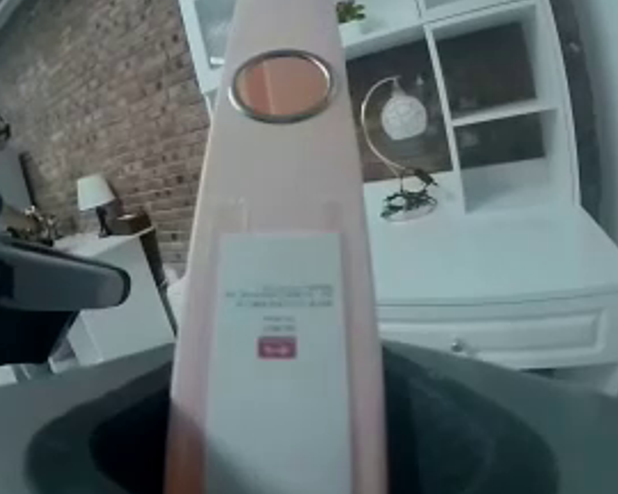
depth from camera for the pink file box at (284,168)
Round it. Write numbers in words.

Nine centimetres

Can you tell how far the point at (28,99) is from the camera? Round it. Write numbers in words.

One hundred eighty-seven centimetres

which one is more distant the point at (534,218) or the point at (289,147)

The point at (534,218)

In this image, which is closer: the point at (408,190) or the point at (479,234)?

The point at (479,234)

From this vantage point, how far off is the point at (452,312)? Round it. Write numbers in words.

Fifty-eight centimetres

Need depth of the point at (131,271) from the camera. Round it. Write numbers in words.

One hundred sixty-nine centimetres

